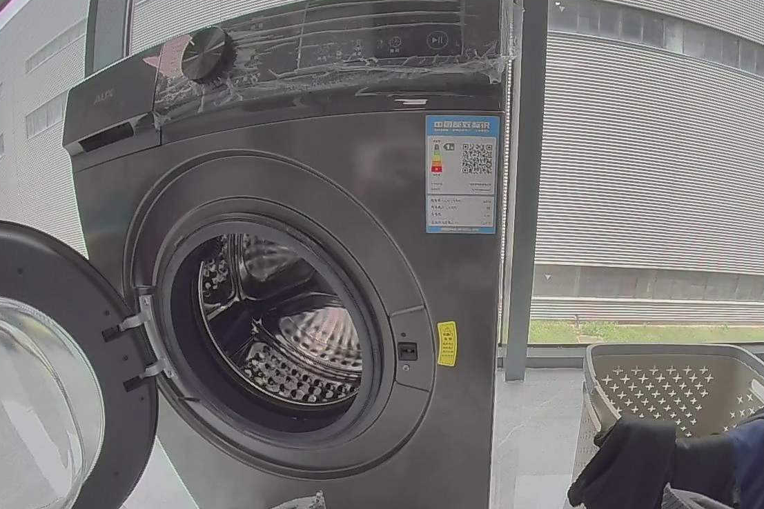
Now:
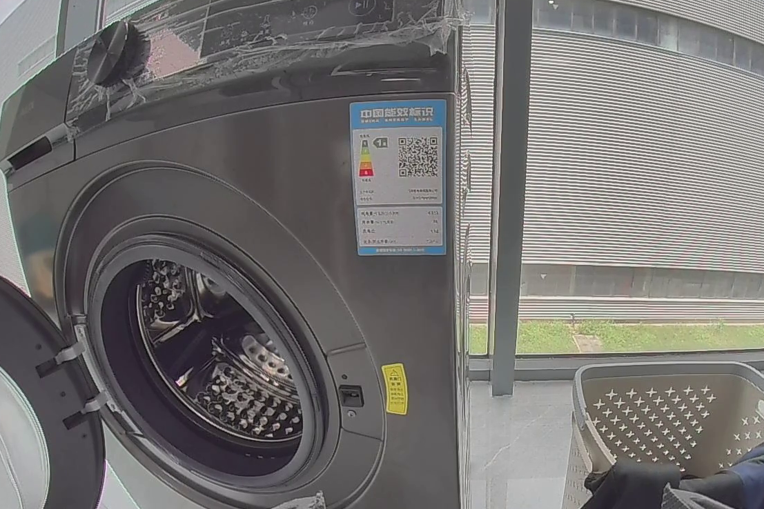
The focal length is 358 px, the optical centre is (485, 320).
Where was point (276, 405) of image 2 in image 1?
[311, 380]
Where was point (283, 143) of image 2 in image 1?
[368, 142]
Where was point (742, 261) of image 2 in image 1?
[742, 259]
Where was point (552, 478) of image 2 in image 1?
[561, 454]
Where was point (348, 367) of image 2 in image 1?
[407, 326]
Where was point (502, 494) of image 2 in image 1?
[516, 467]
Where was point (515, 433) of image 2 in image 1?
[528, 414]
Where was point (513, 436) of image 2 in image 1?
[525, 417]
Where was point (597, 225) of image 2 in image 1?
[605, 223]
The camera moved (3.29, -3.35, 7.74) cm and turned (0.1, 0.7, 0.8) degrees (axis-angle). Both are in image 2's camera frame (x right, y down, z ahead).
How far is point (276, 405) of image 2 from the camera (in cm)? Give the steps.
Same point in image 1: (311, 380)
Lens distortion: too large to triangulate
Depth by eye ≈ 51.0 cm
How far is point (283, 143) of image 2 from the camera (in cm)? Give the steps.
Same point in image 1: (368, 142)
Lens distortion: too large to triangulate
Depth by eye ≈ 22.2 cm
